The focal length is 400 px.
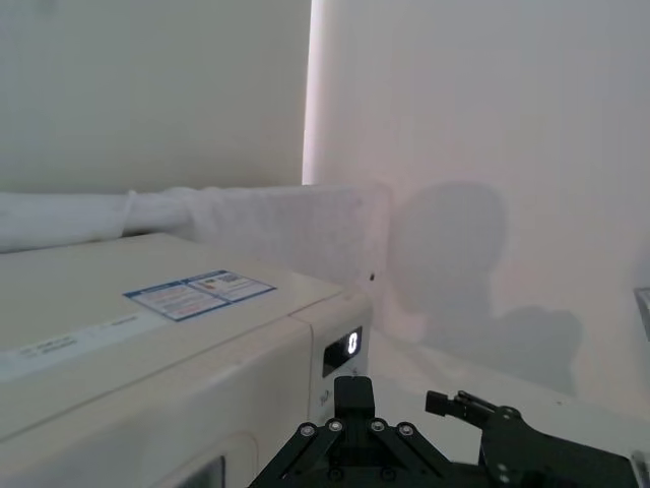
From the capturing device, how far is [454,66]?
2.862 ft

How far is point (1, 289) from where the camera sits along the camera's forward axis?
0.28 meters

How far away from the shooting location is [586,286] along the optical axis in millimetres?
823

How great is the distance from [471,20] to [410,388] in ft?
2.46

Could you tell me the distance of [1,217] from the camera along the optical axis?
1.175 feet

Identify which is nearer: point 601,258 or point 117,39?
point 117,39

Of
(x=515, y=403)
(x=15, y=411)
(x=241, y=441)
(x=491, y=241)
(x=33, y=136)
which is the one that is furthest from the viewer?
(x=491, y=241)

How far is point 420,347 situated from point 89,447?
2.370 ft

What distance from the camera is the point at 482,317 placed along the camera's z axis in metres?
0.93

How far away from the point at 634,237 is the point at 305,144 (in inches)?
29.81

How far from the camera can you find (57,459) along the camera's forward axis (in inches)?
5.70

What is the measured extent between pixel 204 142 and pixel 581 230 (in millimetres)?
753

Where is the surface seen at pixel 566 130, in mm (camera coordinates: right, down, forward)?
(472, -226, 795)

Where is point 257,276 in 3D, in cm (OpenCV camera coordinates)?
(-6.1, 2.7, 34.8)

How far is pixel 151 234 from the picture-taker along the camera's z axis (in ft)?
1.56

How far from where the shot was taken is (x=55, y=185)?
0.51 m

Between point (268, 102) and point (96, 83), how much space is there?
37.4 centimetres

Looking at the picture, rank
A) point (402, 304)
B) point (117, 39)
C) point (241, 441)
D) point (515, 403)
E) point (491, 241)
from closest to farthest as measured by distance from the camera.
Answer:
point (241, 441) < point (117, 39) < point (515, 403) < point (491, 241) < point (402, 304)

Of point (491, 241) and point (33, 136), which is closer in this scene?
point (33, 136)

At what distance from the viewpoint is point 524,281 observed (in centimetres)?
87.7

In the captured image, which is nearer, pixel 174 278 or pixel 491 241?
pixel 174 278

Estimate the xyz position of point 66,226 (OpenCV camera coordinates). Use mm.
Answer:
(-262, -18, 399)

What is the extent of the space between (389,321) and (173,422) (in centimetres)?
89.4
